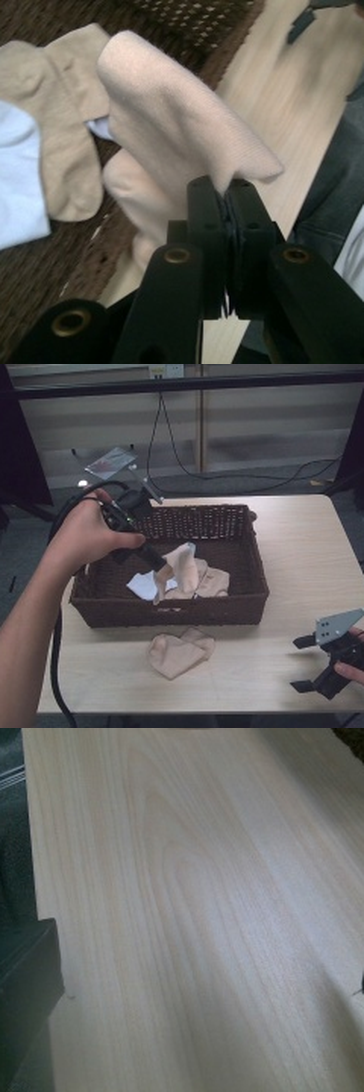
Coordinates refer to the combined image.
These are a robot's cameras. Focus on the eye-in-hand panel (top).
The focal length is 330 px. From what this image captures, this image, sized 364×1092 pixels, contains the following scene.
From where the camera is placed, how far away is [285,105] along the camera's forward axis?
1.275ft

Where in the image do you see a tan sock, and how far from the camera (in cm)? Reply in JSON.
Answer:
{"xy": [53, 114], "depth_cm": 29.7}

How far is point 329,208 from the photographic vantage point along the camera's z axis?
1.545 feet

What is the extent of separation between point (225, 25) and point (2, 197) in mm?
249

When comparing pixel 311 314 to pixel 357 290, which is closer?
pixel 311 314

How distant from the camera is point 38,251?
11.63 inches

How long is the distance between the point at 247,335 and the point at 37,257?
1.012ft

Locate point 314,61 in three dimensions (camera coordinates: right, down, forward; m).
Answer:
(0.166, -0.151, 0.407)

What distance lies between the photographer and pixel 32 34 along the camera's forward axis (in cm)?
31.5

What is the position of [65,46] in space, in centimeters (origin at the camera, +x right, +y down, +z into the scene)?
(-10.5, -12.3, 29.8)

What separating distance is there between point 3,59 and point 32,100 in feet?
0.128

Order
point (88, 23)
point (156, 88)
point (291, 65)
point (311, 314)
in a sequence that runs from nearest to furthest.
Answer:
point (311, 314)
point (156, 88)
point (88, 23)
point (291, 65)

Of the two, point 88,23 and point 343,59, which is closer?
point 88,23

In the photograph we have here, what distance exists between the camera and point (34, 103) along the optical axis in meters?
0.290

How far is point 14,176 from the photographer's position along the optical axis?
0.286 meters

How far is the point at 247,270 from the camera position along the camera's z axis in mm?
81

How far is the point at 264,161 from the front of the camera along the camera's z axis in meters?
0.111

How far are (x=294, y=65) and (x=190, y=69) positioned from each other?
13.9 cm
